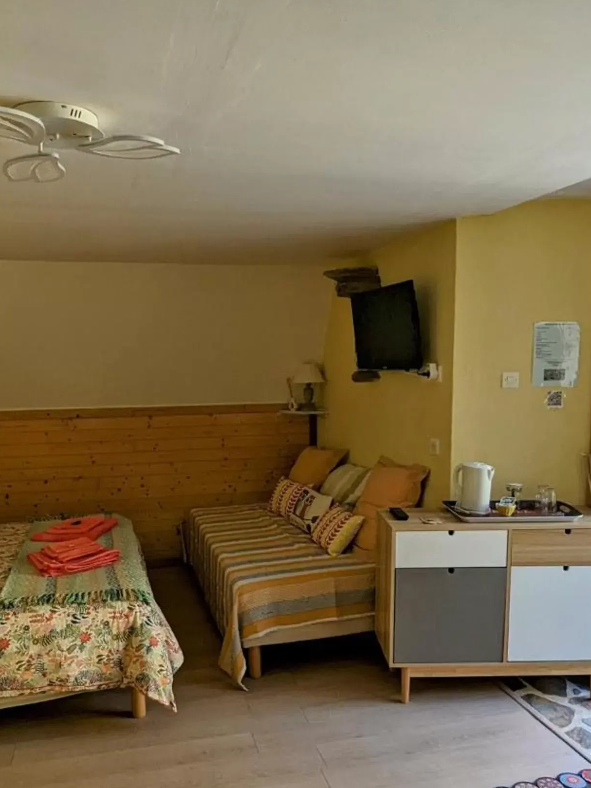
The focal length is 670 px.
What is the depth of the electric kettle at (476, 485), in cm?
316.4
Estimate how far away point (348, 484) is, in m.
4.395
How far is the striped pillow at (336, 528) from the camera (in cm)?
380.1
